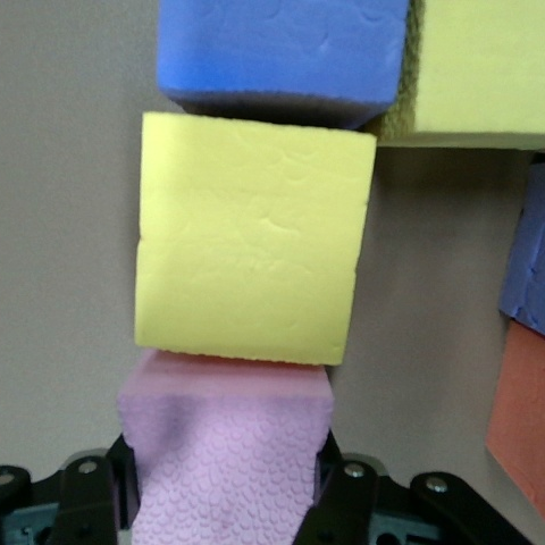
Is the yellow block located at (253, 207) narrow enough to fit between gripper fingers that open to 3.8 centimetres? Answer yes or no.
No
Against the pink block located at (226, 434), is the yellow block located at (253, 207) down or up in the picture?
Up
